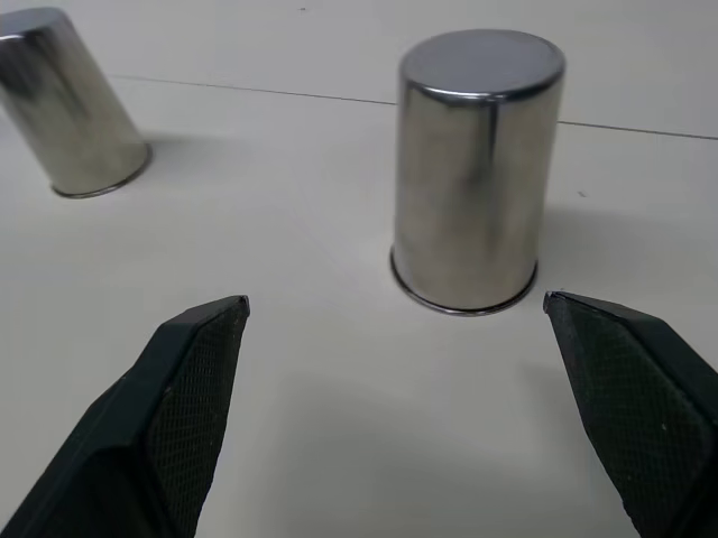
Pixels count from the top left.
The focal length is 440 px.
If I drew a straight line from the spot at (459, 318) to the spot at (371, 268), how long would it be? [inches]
1.7 inches
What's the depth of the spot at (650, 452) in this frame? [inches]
2.6 inches
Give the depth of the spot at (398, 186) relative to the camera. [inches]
6.1 inches
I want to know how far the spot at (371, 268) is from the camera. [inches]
7.3 inches
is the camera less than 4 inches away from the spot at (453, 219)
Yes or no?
no
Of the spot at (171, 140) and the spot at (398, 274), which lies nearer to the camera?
the spot at (398, 274)
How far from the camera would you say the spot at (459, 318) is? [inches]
6.3 inches
